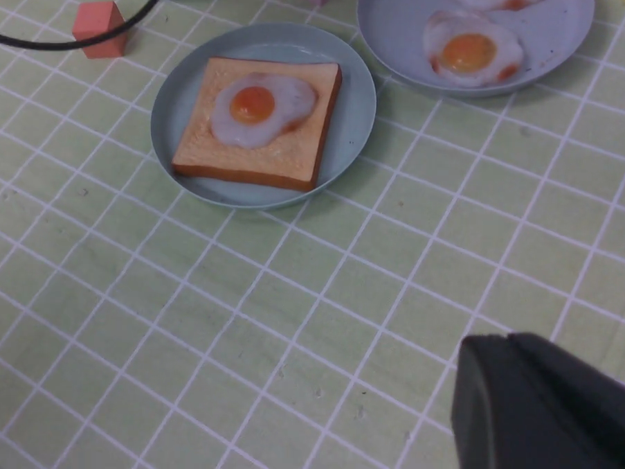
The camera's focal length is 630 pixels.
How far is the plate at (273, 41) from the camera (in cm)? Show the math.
True span ≈ 18.5 cm
Edges: (151, 116), (374, 116)
Span in pixels = 374 - 151 = 223 px
Depth = focal length * true span / span in pixels = 630 * 18.5 / 223 = 52.3 cm
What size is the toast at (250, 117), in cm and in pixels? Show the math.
True span ≈ 11.4 cm
Edges: (193, 110), (327, 128)
Span in pixels = sqrt((327 - 193)^2 + (128 - 110)^2) = 135 px
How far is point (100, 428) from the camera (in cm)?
43.0
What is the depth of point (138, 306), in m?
0.468
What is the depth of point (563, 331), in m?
0.404
